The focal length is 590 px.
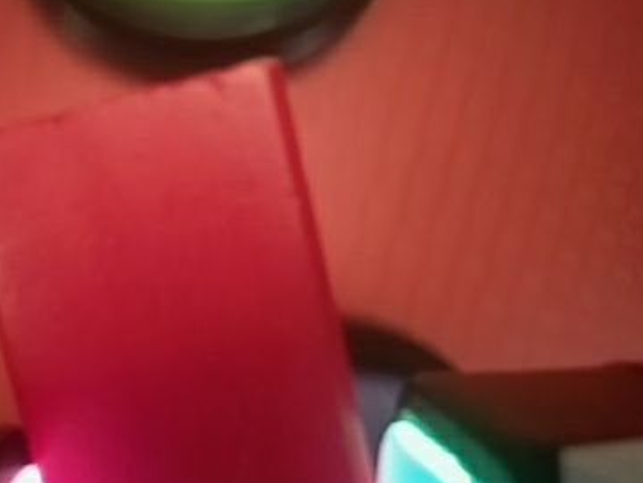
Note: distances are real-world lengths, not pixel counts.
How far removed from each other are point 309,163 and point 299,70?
22mm

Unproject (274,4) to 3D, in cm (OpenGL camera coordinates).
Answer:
(-0.9, 4.7, -11.6)

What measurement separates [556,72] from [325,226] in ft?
0.236

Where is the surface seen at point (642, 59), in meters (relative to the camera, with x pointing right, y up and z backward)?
(0.085, 0.048, -0.165)

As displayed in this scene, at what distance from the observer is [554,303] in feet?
0.515

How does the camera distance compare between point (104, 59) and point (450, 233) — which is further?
point (450, 233)

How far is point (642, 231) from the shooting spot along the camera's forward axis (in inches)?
6.48

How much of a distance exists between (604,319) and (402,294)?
0.056 m

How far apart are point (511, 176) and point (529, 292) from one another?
1.15 inches

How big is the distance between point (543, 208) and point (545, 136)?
1.8cm

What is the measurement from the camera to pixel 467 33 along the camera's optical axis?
0.151 metres

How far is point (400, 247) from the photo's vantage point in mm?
146

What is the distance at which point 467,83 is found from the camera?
151mm

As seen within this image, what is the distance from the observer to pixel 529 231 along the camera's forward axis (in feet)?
0.509

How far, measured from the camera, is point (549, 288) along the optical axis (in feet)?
0.514

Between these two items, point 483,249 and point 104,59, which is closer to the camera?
point 104,59

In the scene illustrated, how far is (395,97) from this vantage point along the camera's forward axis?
0.478 feet

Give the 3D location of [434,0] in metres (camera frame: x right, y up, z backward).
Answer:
(0.028, 0.058, -0.149)

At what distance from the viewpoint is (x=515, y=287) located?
0.154 meters

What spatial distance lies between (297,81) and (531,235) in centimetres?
7.0
